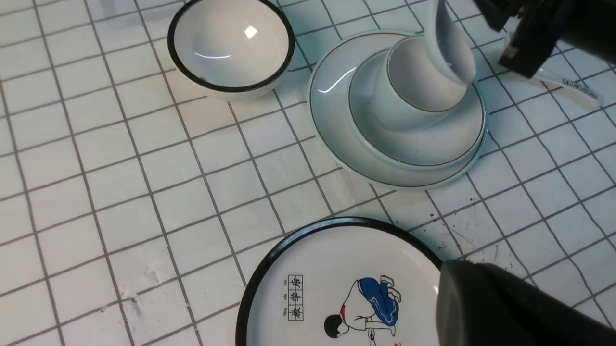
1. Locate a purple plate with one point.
No purple plate visible
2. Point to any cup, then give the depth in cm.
(409, 91), 38.1 cm
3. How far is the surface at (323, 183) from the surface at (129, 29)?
25.7 cm
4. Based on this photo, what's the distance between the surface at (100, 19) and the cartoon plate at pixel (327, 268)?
34.3 cm
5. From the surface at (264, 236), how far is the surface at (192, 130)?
12.5 cm
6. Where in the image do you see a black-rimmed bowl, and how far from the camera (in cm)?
(231, 43), 43.0 cm
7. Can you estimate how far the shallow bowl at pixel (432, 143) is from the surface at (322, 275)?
16.4 cm
